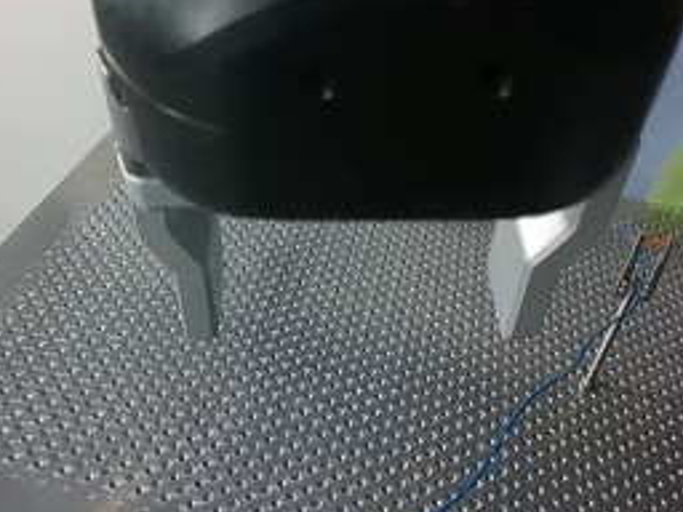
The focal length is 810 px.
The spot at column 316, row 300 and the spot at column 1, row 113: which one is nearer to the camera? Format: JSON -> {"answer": "spot at column 316, row 300"}
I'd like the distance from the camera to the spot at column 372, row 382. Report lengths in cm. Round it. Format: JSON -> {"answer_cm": 73}
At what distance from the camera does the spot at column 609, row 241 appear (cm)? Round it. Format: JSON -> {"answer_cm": 100}
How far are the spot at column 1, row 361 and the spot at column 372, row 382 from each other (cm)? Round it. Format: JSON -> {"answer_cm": 32}
